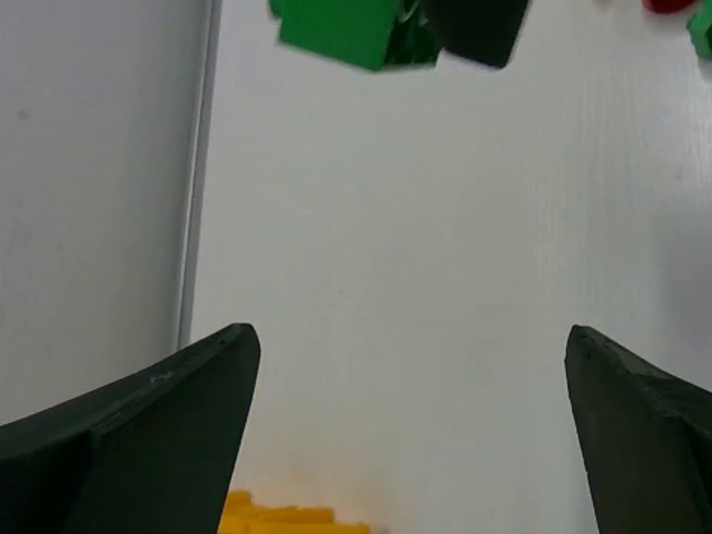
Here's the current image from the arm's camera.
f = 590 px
The sideways correction needed to align the end effector with the green brick at x=342, y=3 is 0.9 centimetres left.
From the viewpoint of this photo, the green brick at x=342, y=3 is 10.0 centimetres away.
